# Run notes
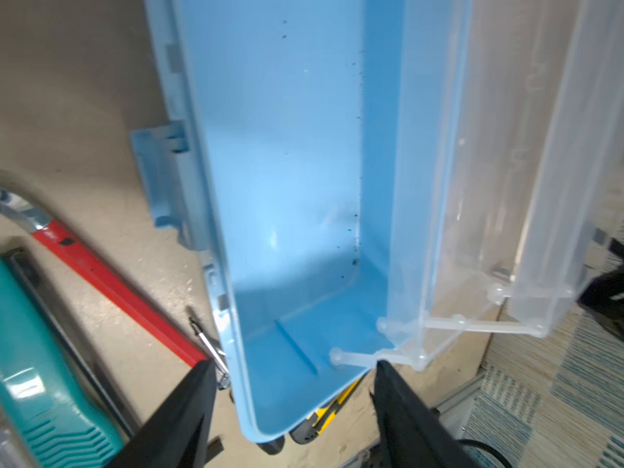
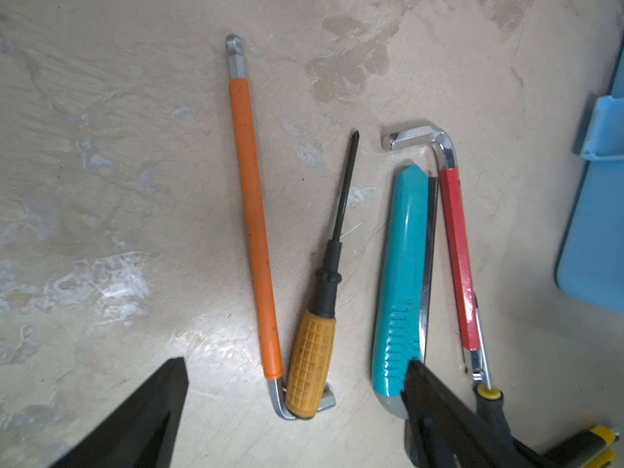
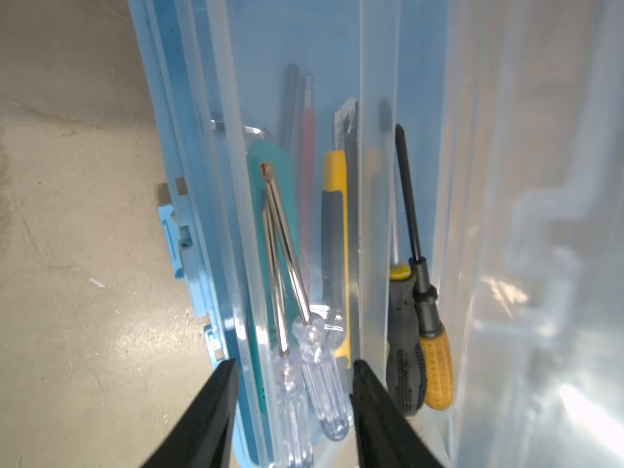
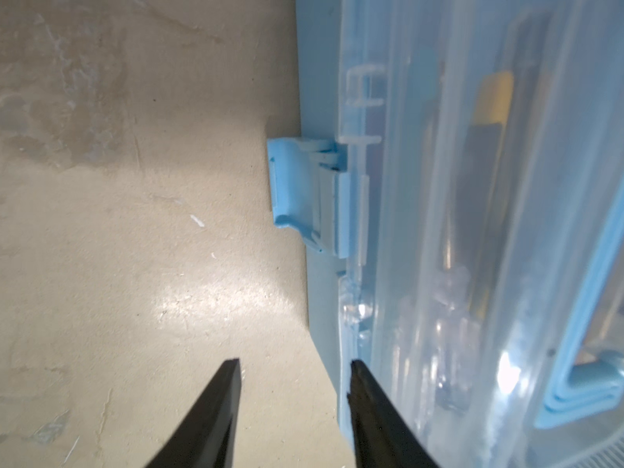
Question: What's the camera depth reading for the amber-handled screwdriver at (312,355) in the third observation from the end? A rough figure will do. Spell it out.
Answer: fifteen centimetres

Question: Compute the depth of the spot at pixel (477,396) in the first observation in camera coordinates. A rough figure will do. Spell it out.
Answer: sixty-six centimetres

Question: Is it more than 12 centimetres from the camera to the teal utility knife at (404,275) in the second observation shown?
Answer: yes

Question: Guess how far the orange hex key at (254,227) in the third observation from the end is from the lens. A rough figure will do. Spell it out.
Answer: fourteen centimetres

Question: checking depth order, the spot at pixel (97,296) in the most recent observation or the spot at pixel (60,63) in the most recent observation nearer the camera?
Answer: the spot at pixel (60,63) in the most recent observation

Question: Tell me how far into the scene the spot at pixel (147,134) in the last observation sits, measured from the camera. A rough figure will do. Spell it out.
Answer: thirteen centimetres

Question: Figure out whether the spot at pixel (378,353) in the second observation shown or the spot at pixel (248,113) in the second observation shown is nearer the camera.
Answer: the spot at pixel (248,113) in the second observation shown

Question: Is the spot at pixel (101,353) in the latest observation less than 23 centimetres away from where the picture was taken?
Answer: yes

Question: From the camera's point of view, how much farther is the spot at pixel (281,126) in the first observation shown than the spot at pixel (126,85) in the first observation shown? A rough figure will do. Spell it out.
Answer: five centimetres

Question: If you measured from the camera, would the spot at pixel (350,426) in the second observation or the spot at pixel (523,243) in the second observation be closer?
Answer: the spot at pixel (350,426) in the second observation

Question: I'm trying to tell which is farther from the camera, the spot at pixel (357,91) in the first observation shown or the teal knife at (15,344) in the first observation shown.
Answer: the spot at pixel (357,91) in the first observation shown

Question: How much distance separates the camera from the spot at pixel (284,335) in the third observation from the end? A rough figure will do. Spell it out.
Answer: sixteen centimetres

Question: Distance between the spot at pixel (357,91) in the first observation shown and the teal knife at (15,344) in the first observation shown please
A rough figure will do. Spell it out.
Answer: twenty-four centimetres

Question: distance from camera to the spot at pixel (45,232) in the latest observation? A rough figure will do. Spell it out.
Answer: twelve centimetres

